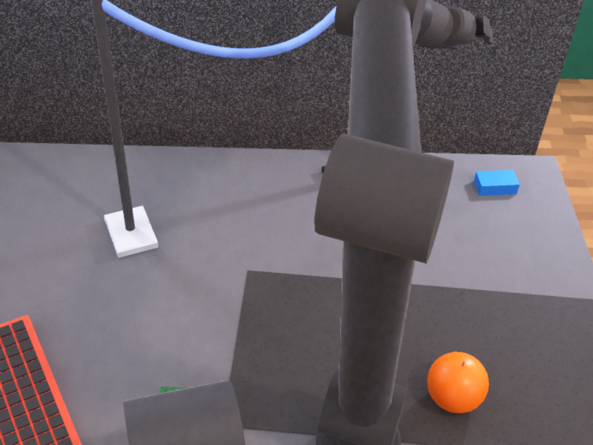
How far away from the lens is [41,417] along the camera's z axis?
105.3 centimetres

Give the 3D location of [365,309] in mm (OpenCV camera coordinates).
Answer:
(60, 76, 723)

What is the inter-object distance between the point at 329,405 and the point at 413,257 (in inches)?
15.52

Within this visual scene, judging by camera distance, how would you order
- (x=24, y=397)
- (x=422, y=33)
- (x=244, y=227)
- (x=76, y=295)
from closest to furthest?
(x=422, y=33) < (x=24, y=397) < (x=76, y=295) < (x=244, y=227)

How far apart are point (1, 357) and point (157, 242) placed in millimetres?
290

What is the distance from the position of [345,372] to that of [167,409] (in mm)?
237

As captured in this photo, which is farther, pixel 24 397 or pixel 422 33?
pixel 24 397

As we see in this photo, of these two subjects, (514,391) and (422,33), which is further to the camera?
(514,391)

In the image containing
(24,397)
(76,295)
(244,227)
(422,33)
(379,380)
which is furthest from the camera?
(244,227)

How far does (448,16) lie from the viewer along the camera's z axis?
1030 millimetres

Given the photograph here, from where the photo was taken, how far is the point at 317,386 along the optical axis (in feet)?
3.68

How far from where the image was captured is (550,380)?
1.14 m

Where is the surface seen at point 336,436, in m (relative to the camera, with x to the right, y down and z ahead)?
(0.048, 0.253, 0.979)

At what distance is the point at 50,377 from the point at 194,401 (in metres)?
0.48

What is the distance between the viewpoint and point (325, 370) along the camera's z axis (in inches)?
44.88

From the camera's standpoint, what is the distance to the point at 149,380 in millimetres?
1119

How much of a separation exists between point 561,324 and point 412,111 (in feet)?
2.08

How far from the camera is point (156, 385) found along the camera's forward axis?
1114 mm

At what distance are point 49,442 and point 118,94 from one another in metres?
0.71

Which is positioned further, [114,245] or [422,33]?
[114,245]

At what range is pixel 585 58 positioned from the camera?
2.91 meters

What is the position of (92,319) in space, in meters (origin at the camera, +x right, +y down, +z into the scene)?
(-0.293, 0.139, 1.189)

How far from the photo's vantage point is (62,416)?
3.473 ft
